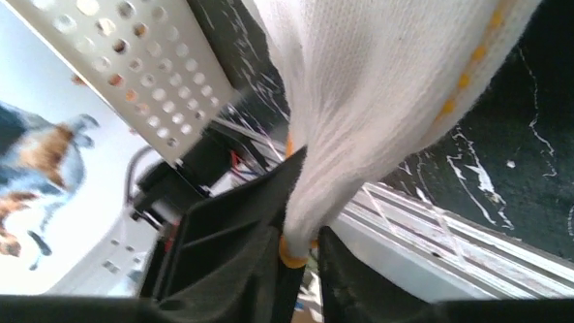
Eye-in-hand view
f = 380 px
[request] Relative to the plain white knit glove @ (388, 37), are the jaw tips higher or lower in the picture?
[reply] Lower
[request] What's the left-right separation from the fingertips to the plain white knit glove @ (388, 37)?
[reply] Right by 1.0 inches
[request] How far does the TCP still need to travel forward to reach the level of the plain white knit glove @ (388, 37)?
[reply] Approximately 0.5 inches
